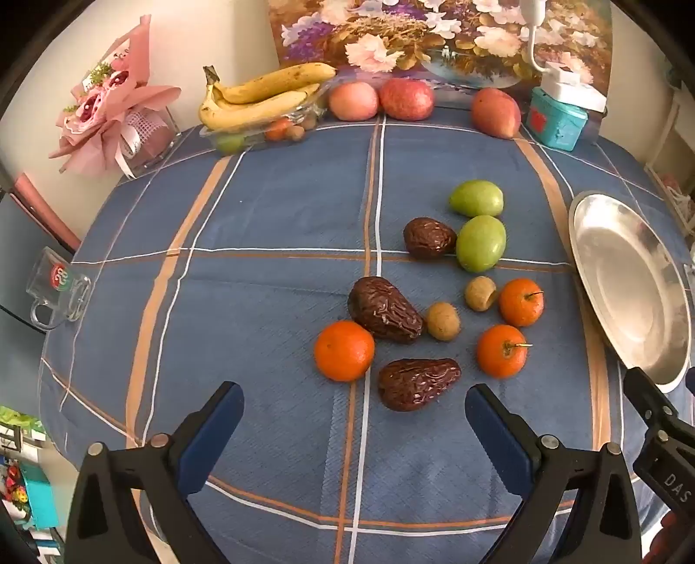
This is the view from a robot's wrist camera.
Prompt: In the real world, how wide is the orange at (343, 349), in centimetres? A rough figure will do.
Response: I'd put it at 4 cm.

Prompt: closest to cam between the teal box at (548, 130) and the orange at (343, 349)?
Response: The nearer one is the orange.

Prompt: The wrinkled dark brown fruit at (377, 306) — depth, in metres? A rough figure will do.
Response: Approximately 0.17 m.

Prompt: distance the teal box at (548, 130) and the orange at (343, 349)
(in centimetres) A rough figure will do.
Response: Somewhere around 42 cm.

